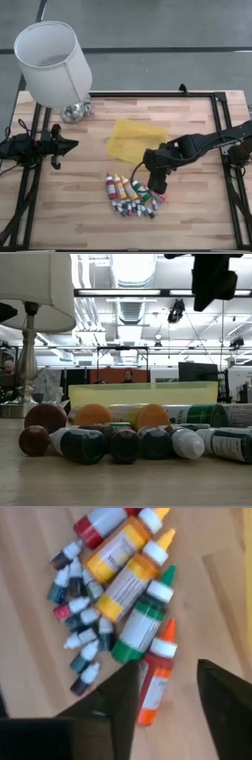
Q1. How far forward along the gripper's pointing direction does the orange-red bottle at pixel (156, 672) sit relative to the gripper's fingertips? Answer in m. No need to be exact.
A1. 0.12 m.

Q2. If the end effector should aim straight at the orange-red bottle at pixel (156, 672), what in-plane move is needed? Answer in m. No need to be exact.
A2. Left 0.01 m, down 0.07 m.

